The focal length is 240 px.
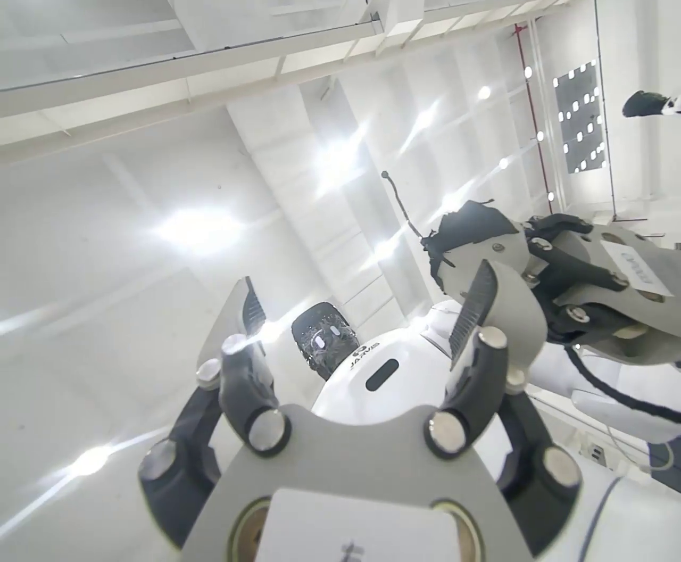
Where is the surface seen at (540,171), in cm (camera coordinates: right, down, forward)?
(372.0, -190.4, 491.7)

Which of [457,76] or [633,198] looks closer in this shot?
[457,76]

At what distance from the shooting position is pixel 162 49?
6.502ft

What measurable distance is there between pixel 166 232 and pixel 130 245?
0.28 meters

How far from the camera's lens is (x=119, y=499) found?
2039mm

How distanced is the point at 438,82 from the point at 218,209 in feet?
11.62

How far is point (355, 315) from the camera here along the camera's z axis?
3049mm

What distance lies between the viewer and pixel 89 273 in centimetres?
193.6

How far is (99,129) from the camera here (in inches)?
66.97

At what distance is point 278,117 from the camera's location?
241.1 cm

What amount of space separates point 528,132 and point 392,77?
3161 millimetres

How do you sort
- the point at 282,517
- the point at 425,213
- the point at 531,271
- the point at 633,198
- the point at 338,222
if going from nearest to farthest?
1. the point at 282,517
2. the point at 531,271
3. the point at 338,222
4. the point at 425,213
5. the point at 633,198

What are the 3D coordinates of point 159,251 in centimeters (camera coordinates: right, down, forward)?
(-183.4, -9.9, 216.0)

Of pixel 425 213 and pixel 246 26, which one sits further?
pixel 425 213

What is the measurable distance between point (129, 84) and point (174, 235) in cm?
111.5

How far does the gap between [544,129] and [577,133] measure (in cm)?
63.0

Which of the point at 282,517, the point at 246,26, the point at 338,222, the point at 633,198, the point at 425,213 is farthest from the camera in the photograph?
the point at 633,198

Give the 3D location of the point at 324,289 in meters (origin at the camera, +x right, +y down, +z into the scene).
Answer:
(-0.458, 0.335, 2.971)

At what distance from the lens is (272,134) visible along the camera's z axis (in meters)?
2.40

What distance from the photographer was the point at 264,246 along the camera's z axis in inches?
102.61

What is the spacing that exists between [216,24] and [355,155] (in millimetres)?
1638

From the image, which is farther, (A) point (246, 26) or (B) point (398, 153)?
(B) point (398, 153)

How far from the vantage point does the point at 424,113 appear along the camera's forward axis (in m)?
3.37
